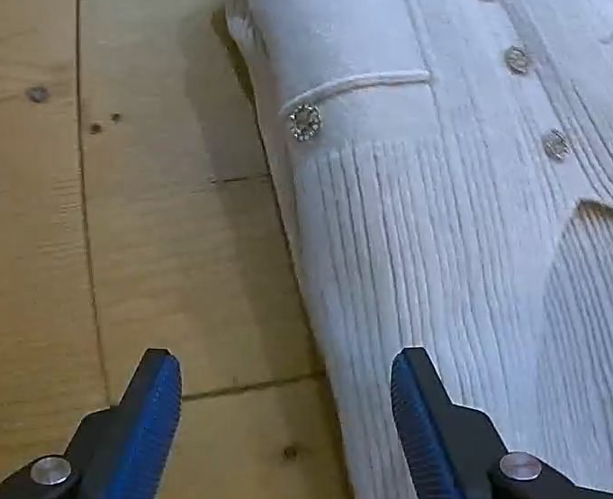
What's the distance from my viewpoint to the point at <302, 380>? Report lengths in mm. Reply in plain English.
Depth: 171 mm.

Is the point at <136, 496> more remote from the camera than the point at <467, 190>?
No.

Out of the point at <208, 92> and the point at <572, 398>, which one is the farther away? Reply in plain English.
The more distant is the point at <208, 92>.

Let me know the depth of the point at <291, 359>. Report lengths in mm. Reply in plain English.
Roughly 173 mm from the viewpoint.

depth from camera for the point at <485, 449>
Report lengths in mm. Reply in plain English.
The camera is 86 mm from the point at <485, 449>.

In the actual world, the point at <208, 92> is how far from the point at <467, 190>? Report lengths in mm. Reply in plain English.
101 mm

